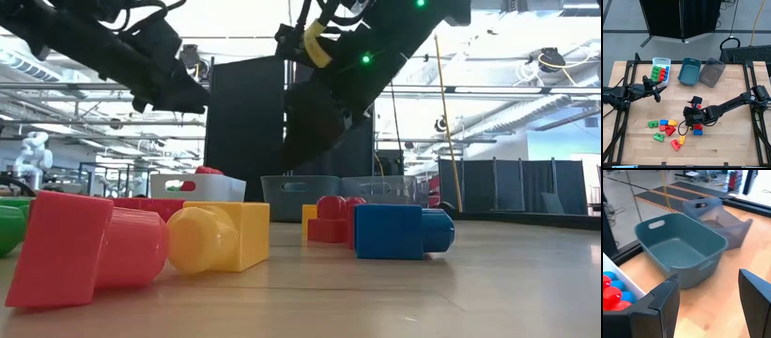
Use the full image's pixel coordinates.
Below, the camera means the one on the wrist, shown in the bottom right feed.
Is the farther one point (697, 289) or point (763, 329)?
point (697, 289)

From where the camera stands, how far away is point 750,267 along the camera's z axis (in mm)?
381

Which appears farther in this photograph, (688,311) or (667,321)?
(688,311)

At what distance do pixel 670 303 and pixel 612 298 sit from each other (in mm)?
153

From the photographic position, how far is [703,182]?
4.21 m

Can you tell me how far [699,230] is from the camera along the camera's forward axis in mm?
392

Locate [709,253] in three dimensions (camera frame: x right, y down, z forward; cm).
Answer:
(5.8, 0.0, 38.7)

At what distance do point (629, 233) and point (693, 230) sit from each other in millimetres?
1949

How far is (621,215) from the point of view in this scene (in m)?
2.63

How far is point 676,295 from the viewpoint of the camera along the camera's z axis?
8.6 centimetres

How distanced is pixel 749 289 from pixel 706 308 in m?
0.22

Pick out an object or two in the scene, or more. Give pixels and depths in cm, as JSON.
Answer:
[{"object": "teal bin", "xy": [677, 246], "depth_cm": 44.2}, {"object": "grey bin", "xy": [721, 219], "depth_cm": 53.4}]

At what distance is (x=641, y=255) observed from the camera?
1.361 ft

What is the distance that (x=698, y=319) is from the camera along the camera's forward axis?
274 mm

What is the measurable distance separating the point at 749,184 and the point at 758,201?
3023 millimetres

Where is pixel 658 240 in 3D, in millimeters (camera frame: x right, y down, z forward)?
(-83, -39, 445)

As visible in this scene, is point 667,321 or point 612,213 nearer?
point 667,321

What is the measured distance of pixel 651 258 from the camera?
369mm
